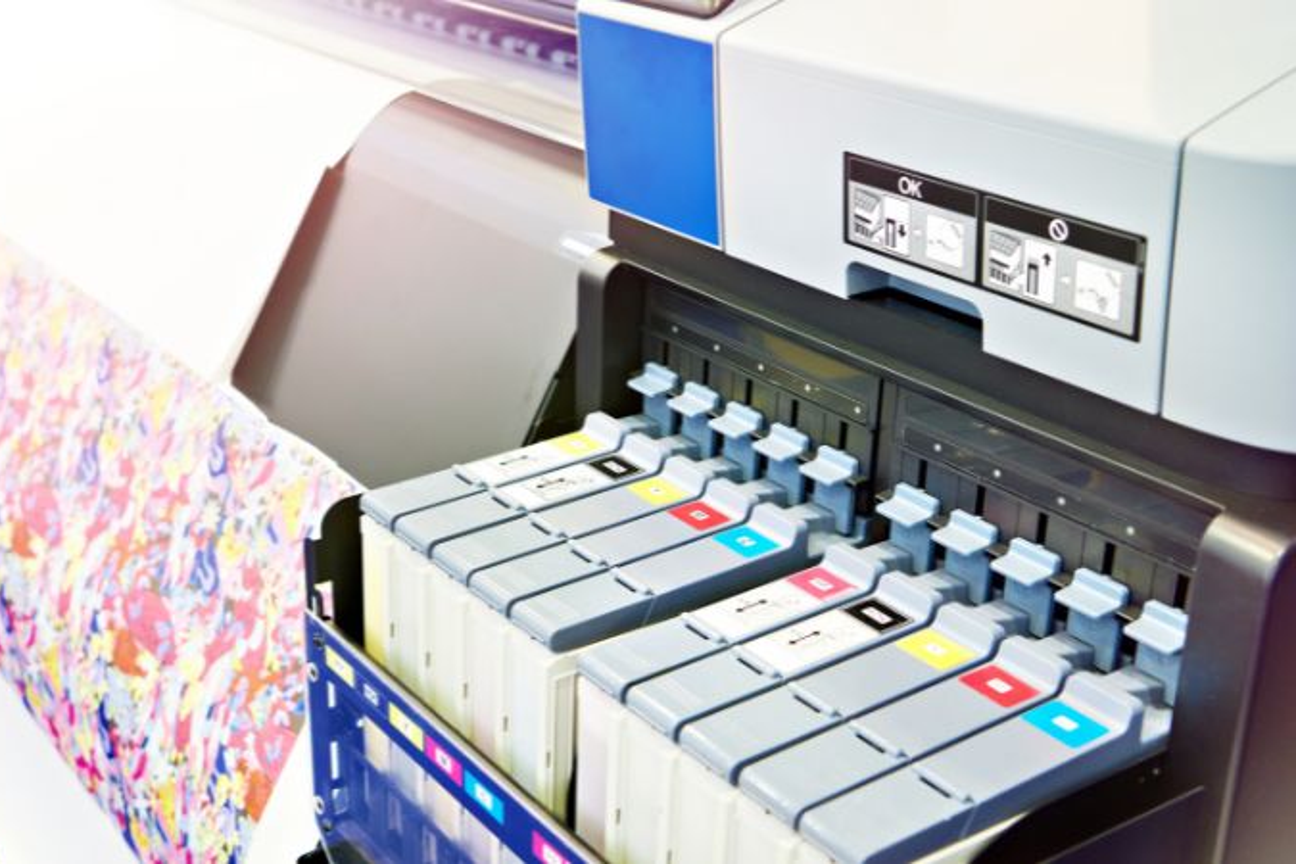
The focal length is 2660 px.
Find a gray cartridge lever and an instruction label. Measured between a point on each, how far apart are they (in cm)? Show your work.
Gray cartridge lever: pixel (1160, 644), depth ≈ 128.9 cm
Instruction label: pixel (997, 242), depth ≈ 127.5 cm
Gap across the image ≈ 21.0 cm
Depth gap = 128.9 - 127.5 = 1.4 cm
Distance = √(gap across the image² + depth gap²) = √(21.0² + 1.4²) = 21.0 cm
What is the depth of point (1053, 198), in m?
1.231
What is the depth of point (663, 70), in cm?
146.2
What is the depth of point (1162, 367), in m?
1.217
